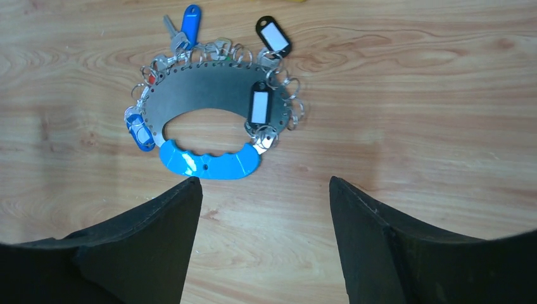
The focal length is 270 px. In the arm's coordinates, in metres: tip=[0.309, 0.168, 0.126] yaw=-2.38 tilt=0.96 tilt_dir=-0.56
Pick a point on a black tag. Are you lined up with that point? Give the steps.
Black tag: at (271, 34)
Where the gripper would land if lowered vertically: (301, 173)
Error right in the image ≈ -0.026 m
Error up in the image ≈ 0.134 m
Image right, in the arm's axes = (cos(yaw), sin(yaw)) = (cos(-2.38), sin(-2.38)) = (-0.724, -0.690)
Image up, in the arm's axes = (-sin(yaw), cos(yaw)) = (0.690, -0.724)
Move = error right · image right + error up · image up = -0.026 · (-0.724, -0.690) + 0.134 · (0.690, -0.724) = (0.111, -0.079) m
New position = tip + move = (0.309, 0.168) + (0.111, -0.079) = (0.420, 0.089) m
Length of the move = √(0.111² + (-0.079)²) = 0.136 m
Lined up (within 0.02 m)? 0.136 ≥ 0.02, so no
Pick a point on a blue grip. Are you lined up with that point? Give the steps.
Blue grip: at (230, 166)
Where the gripper would land if lowered vertically: (301, 173)
Error right in the image ≈ -0.072 m
Error up in the image ≈ 0.007 m
Image right, in the arm's axes = (cos(yaw), sin(yaw)) = (cos(-2.38), sin(-2.38)) = (-0.724, -0.690)
Image up, in the arm's axes = (-sin(yaw), cos(yaw)) = (0.690, -0.724)
Move = error right · image right + error up · image up = -0.072 · (-0.724, -0.690) + 0.007 · (0.690, -0.724) = (0.057, 0.045) m
New position = tip + move = (0.309, 0.168) + (0.057, 0.045) = (0.366, 0.213) m
Length of the move = √(0.057² + 0.045²) = 0.073 m
Lined up (within 0.02 m)? 0.073 ≥ 0.02, so no
